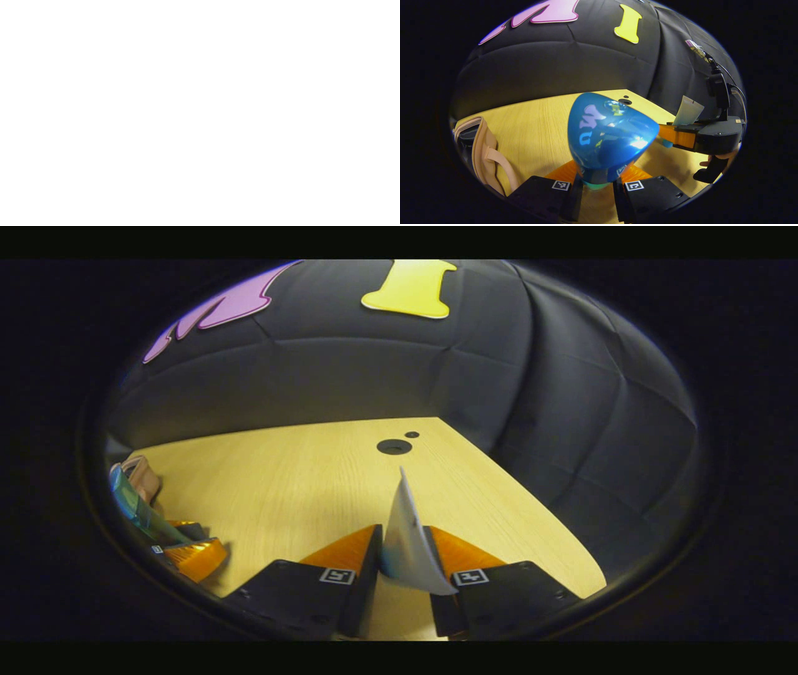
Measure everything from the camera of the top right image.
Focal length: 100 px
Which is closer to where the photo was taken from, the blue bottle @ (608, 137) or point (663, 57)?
the blue bottle @ (608, 137)
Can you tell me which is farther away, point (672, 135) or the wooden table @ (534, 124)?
the wooden table @ (534, 124)
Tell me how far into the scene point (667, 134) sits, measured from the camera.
15.1 cm
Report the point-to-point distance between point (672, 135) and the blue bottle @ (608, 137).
15.6 cm
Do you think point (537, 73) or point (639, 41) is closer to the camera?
point (537, 73)
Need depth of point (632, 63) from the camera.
38.4 cm
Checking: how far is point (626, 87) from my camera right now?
47.2 cm
